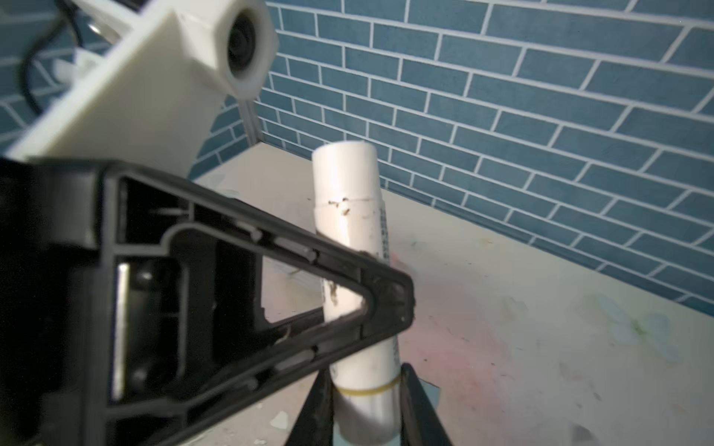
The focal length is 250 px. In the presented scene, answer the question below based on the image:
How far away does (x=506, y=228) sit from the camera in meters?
0.544

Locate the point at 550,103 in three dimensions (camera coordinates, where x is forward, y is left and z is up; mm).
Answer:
(383, -286, 187)

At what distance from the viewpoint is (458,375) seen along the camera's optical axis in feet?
1.132

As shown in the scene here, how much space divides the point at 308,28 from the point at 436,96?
29.4cm

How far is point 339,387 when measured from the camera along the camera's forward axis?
8.2 centimetres

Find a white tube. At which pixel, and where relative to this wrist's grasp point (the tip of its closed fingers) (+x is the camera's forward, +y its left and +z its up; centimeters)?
(346, 184), offset (-1.3, 0.4, 6.5)

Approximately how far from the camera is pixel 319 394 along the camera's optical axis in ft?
0.254

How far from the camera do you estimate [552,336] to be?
1.267 feet

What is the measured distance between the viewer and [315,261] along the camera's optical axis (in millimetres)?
71

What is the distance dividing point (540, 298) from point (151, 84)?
0.530 meters

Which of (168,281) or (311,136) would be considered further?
(311,136)

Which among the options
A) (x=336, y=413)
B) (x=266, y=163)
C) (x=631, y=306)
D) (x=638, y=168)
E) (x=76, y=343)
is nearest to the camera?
(x=76, y=343)

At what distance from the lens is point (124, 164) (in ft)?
0.185

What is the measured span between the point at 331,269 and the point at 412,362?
334 mm

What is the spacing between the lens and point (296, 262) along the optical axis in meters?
0.069

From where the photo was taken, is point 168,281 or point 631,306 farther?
point 631,306

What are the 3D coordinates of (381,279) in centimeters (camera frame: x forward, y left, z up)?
(7.4, -0.5, -1.3)

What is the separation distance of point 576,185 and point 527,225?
0.110 m
